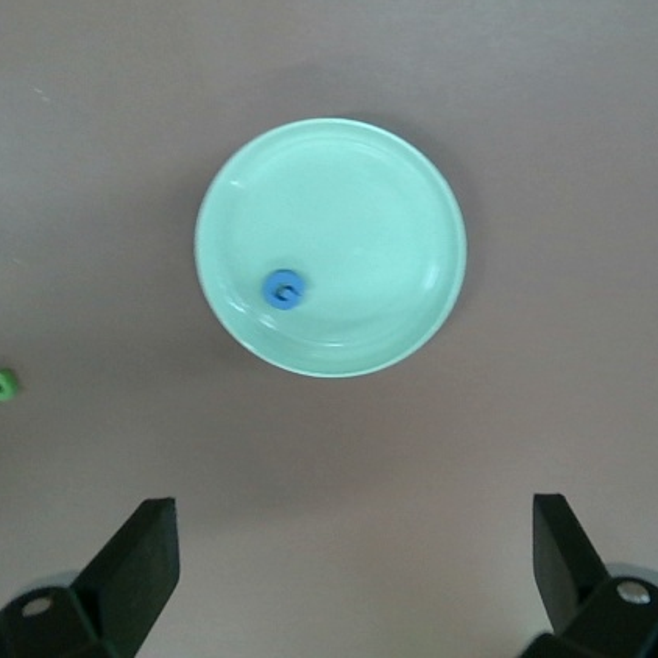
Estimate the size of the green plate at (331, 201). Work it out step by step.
Actual size: about 19.8 cm
Edges: (195, 247), (465, 247)
Apparent size = 465 - 195 = 270 px
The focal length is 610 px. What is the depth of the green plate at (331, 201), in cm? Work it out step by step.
Distance from the camera = focal length * actual size / apparent size = 610 * 19.8 / 270 = 44.7 cm
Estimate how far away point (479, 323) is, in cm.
49.5
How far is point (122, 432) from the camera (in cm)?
51.5
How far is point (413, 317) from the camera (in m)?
0.478
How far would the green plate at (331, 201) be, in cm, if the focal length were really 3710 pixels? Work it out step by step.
Distance from the camera = focal length * actual size / apparent size = 3710 * 19.8 / 270 = 272.1 cm
